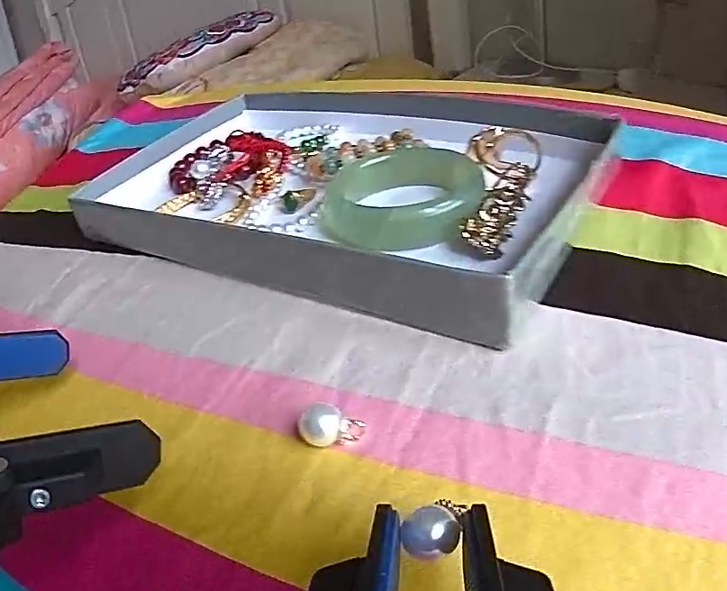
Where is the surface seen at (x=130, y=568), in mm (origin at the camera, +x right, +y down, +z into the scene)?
(-74, 79, 144)

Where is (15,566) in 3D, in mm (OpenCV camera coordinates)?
(-126, 86, 150)

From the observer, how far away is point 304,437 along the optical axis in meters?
0.166

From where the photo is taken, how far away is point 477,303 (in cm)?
17.8

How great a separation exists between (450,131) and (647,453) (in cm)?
24.3

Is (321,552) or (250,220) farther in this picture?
(250,220)

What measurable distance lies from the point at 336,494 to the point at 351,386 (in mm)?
43

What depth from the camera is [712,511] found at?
12.3cm

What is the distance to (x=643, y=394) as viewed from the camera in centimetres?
16.1

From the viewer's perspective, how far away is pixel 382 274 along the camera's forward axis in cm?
19.4

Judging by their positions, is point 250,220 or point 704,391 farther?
point 250,220

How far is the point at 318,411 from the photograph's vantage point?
16.7 cm

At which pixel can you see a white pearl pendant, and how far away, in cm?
(430,531), 11.0 cm

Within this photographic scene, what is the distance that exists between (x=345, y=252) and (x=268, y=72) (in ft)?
2.993

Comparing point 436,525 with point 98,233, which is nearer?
point 436,525

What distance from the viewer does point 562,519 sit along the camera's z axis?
0.436 feet

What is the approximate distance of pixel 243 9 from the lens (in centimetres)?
125.6

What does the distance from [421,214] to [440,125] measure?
13.0 centimetres
